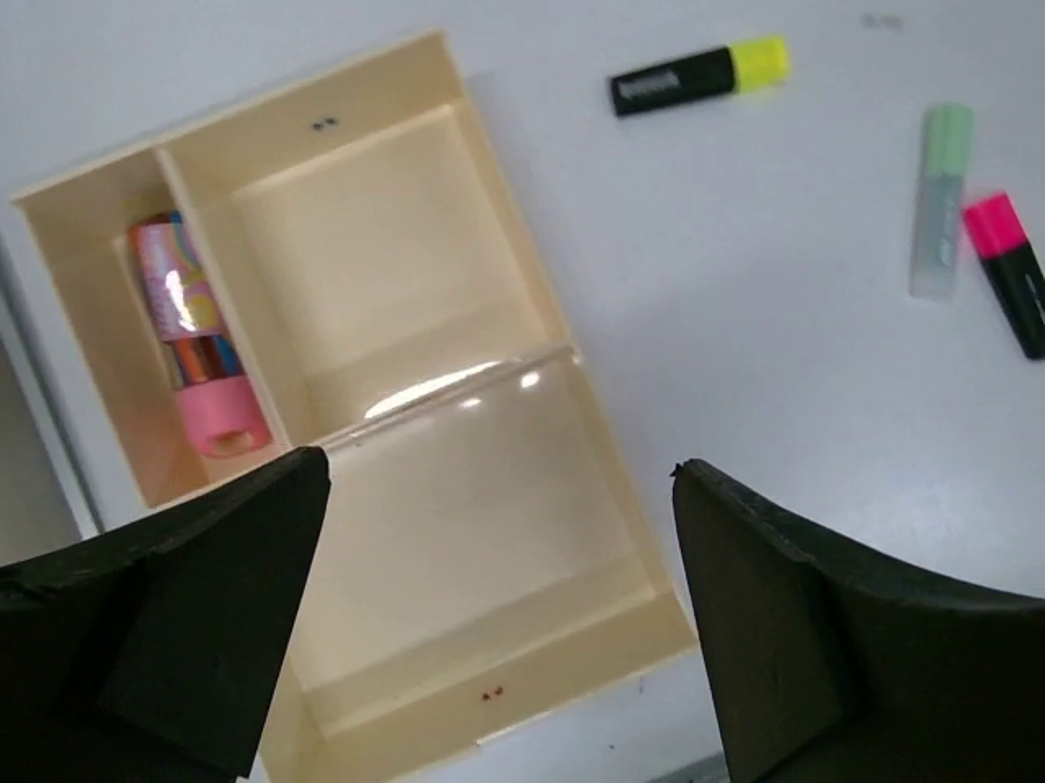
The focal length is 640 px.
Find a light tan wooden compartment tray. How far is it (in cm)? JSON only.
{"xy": [487, 586], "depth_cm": 37.9}
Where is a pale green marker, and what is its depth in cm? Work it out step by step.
Pixel: (949, 123)
Endpoints: (932, 299), (950, 106)
Size in pixels = √((950 − 932)² + (299 − 106)²) = 194 px
True size ≈ 11.5 cm
Distance = focal length × true size ÷ size in pixels = 640 × 11.5 ÷ 194 = 37.9 cm
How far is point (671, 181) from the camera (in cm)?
38.7
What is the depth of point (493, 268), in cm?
38.0
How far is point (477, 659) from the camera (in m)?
0.38
